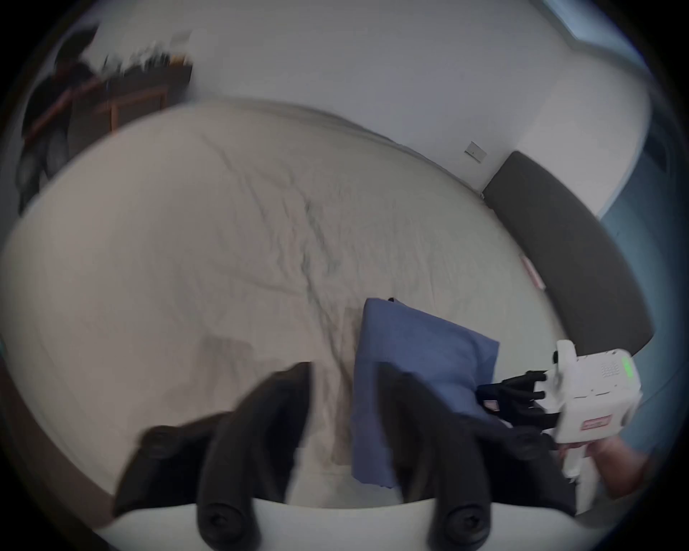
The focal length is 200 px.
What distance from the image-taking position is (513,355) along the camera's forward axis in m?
0.306

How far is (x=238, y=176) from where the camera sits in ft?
0.965

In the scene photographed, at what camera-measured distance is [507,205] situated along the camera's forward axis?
1.044m

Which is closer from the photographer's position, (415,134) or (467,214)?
(467,214)

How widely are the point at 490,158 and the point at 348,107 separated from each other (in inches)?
42.66

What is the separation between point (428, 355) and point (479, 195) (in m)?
1.606

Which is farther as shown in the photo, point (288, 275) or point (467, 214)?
point (467, 214)

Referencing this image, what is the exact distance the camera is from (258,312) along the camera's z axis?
17.9 cm

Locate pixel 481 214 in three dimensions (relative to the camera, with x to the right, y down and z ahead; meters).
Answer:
(0.685, -0.310, 0.846)

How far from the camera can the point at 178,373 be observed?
0.380ft

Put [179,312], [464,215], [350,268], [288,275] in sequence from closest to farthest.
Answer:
[179,312]
[288,275]
[350,268]
[464,215]

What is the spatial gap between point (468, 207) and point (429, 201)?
0.388 meters

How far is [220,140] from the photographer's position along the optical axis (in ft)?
1.183

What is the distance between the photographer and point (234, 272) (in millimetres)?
192

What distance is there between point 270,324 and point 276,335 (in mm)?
13

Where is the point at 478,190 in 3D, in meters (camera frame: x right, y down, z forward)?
(1.069, -0.687, 1.311)

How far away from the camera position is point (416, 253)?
34.8cm

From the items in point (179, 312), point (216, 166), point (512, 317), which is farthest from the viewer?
point (512, 317)

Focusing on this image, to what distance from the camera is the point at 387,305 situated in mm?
213

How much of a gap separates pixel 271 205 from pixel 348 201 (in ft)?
0.495

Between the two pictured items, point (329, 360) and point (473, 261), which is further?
point (473, 261)

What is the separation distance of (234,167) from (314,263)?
0.849 feet

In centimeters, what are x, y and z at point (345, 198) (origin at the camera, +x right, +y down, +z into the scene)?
(0.0, -14.6, 36.5)
